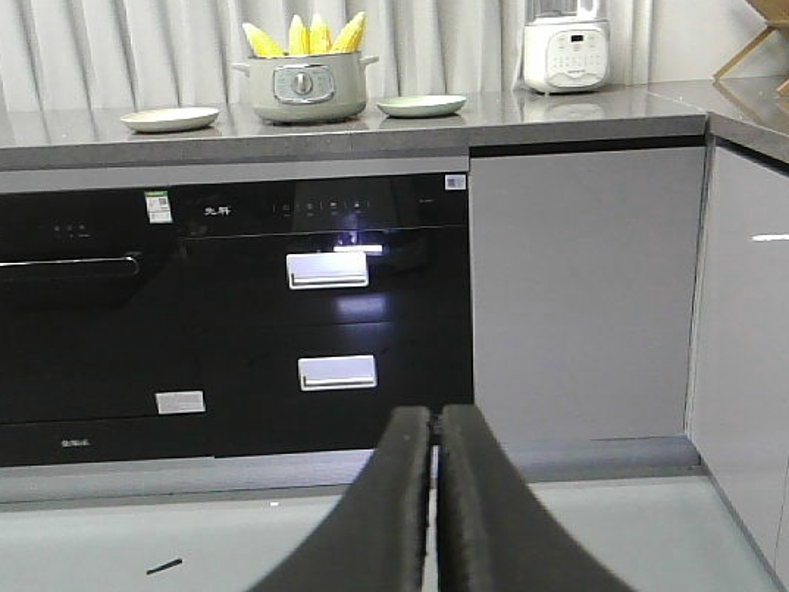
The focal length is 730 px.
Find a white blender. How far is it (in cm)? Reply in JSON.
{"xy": [566, 8], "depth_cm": 183.3}
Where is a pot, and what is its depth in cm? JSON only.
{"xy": [322, 87], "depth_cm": 145.1}
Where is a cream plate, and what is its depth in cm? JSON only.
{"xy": [171, 118], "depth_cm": 153.2}
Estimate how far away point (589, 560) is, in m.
0.08
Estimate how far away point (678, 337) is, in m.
1.57
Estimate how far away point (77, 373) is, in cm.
155.6
